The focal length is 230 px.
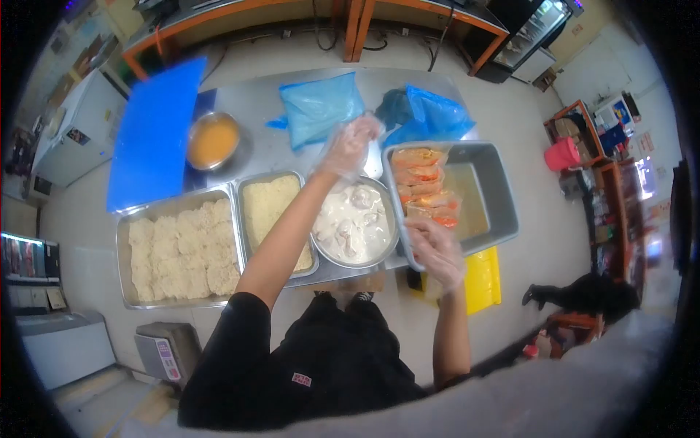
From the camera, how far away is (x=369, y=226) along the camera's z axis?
579 mm

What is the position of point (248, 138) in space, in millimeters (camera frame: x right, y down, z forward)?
(-322, -262, 669)

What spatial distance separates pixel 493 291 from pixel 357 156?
107.3 centimetres

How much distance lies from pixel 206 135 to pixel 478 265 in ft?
4.015

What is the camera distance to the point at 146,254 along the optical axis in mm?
518

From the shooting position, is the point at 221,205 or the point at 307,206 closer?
the point at 307,206

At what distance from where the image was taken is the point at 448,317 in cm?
36.5

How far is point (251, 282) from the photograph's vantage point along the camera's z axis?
332 millimetres

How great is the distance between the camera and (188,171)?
61.6 centimetres

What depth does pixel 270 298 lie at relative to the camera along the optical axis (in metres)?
0.354

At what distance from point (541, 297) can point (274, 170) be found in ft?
8.715

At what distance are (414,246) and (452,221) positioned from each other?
0.280m

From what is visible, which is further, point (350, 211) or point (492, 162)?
point (492, 162)

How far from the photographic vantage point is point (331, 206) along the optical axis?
0.567 metres

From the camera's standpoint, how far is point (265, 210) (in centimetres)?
62.3

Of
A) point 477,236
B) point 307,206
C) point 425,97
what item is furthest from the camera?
point 477,236

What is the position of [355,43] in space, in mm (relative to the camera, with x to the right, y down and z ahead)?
(86, -1464, 1478)

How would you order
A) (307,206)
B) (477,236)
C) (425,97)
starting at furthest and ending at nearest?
(477,236) > (425,97) > (307,206)

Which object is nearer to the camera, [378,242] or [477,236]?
[378,242]

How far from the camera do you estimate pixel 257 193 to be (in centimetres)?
63.6

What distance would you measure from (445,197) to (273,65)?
200.9 cm

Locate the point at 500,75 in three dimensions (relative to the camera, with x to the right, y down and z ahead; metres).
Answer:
(1.869, -1.708, 1.817)

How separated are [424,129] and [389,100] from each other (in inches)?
8.17
